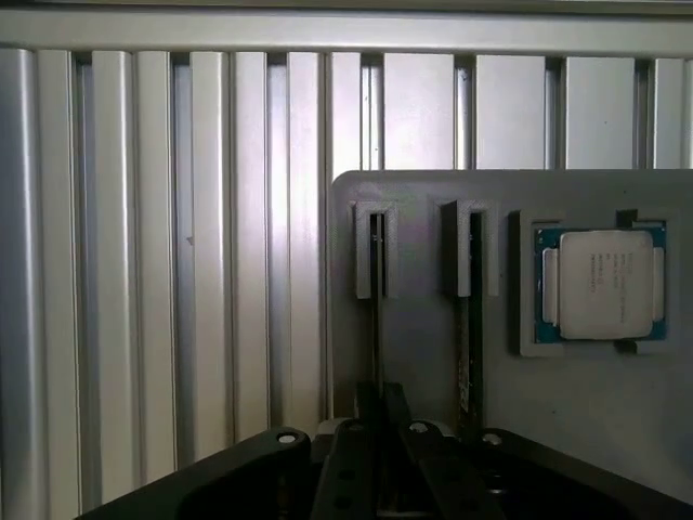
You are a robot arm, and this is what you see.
Input: Looking at this photo directly, which side of the picture is the square silver processor chip at (607, 270) on, right or left?
A: left
B: right
Output: B: right
Input: With 12 o'clock as straight ahead, which is closer to the direction of the square silver processor chip at (607, 270) for a viewer at the camera looking where it looks: 3 o'clock or 9 o'clock?
A: 9 o'clock
B: 3 o'clock
Output: B: 3 o'clock
